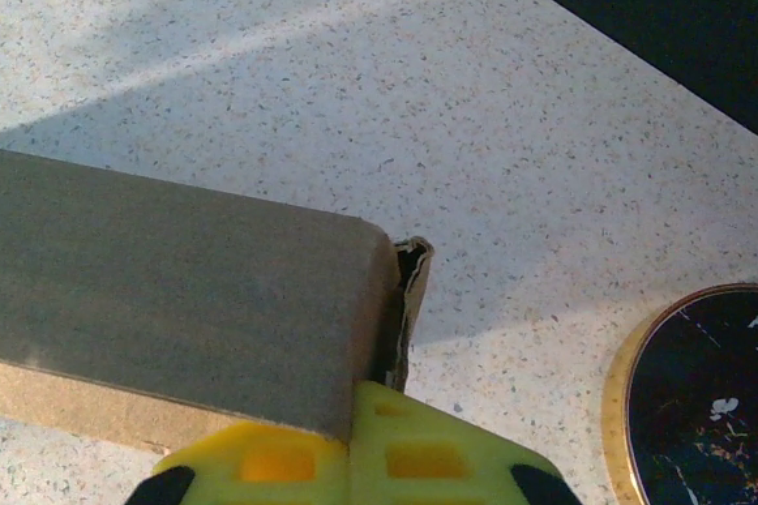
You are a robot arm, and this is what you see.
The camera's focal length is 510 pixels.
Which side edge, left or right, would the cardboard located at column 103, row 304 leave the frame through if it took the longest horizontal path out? right
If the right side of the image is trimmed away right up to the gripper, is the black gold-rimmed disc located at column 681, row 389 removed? yes
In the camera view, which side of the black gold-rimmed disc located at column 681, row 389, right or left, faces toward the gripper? left
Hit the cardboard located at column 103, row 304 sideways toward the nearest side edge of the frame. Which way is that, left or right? left
